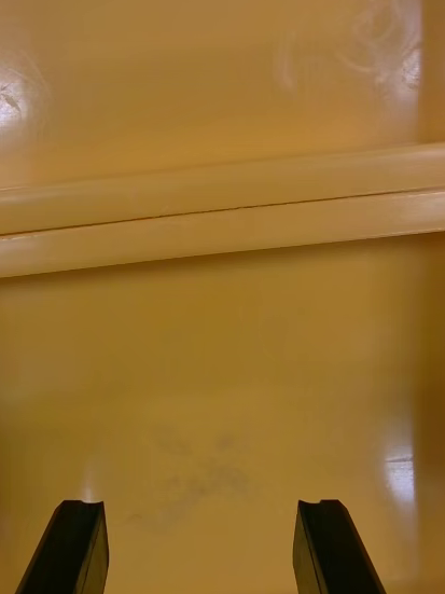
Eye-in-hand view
<question>Compared to point (x=317, y=222), how much farther from the lens is point (x=321, y=285)?</question>
<answer>around 74 mm</answer>
<question>Seen from the camera, which is farther off, point (x=223, y=530) or point (x=432, y=175)?</question>
<answer>point (x=223, y=530)</answer>
<question>is point (x=188, y=235) nearer to camera compared to point (x=36, y=329)</question>
<answer>yes</answer>
<question>How far is point (x=321, y=285) located from point (x=188, y=235)?</question>
<answer>around 100 mm</answer>
<question>Measure point (x=36, y=329) to point (x=153, y=237), straight line.</question>
<answer>around 112 mm</answer>
<question>Give me the depth of point (x=153, y=237).</question>
<answer>around 152 mm</answer>
<question>Please give distance of point (x=317, y=222) from point (x=432, y=175).</question>
<answer>around 43 mm</answer>
